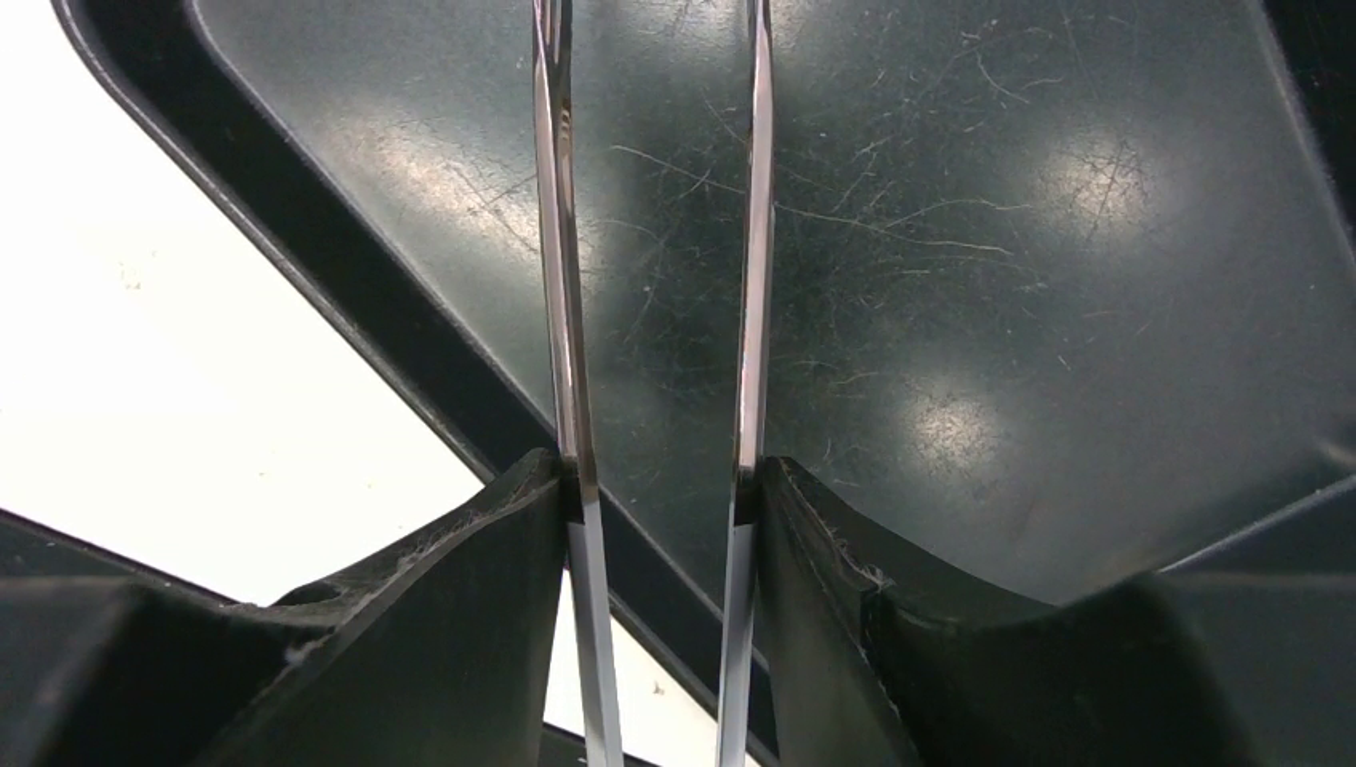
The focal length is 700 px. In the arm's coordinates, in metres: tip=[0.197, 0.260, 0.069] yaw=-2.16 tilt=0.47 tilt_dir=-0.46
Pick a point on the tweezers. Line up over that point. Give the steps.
Tweezers: at (590, 523)
Spot straight below the gripper: (674, 362)
Gap right in the picture ≈ -0.012 m
Gap up in the picture ≈ -0.001 m
Picture right, in the arm's axes = (cos(yaw), sin(yaw)) = (cos(-2.16), sin(-2.16)) = (-0.556, -0.831)
Picture up, in the arm's axes = (-sin(yaw), cos(yaw)) = (0.831, -0.556)
Move = gap right * picture right + gap up * picture up = -0.012 * (-0.556, -0.831) + (-0.001) * (0.831, -0.556) = (0.006, 0.011) m
New position = tip + move = (0.197, 0.260) + (0.006, 0.011) = (0.203, 0.271) m
Length of the move = sqrt(0.006^2 + 0.011^2) = 0.013 m
Lined up to begin with (within 0.02 m)? 0.013 < 0.02, so yes
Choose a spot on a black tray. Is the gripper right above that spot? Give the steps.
Black tray: at (1065, 286)
Spot straight below the gripper: (674, 362)
Gap right in the picture ≈ 0.108 m
Gap up in the picture ≈ 0.025 m
Picture right, in the arm's axes = (cos(yaw), sin(yaw)) = (cos(-2.16), sin(-2.16)) = (-0.556, -0.831)
Picture up, in the arm's axes = (-sin(yaw), cos(yaw)) = (0.831, -0.556)
Move = gap right * picture right + gap up * picture up = 0.108 * (-0.556, -0.831) + 0.025 * (0.831, -0.556) = (-0.039, -0.104) m
New position = tip + move = (0.197, 0.260) + (-0.039, -0.104) = (0.158, 0.156) m
Length of the move = sqrt((-0.039)^2 + (-0.104)^2) = 0.111 m
Lined up (within 0.02 m)? 0.111 >= 0.02, so no
